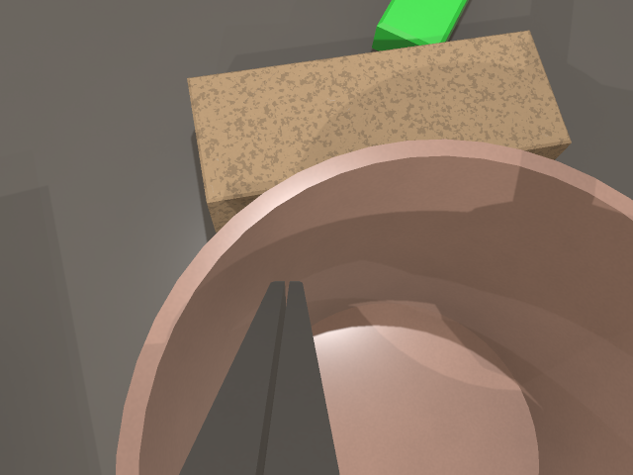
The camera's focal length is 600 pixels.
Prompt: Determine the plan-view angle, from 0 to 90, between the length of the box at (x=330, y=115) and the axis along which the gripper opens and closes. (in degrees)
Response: 13

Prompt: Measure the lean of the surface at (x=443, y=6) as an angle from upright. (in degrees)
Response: 90

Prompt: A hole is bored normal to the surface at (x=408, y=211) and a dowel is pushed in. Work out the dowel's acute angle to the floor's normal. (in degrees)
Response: 80

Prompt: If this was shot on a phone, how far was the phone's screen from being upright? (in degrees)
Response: 71

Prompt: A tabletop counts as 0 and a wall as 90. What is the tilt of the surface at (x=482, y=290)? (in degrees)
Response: 79

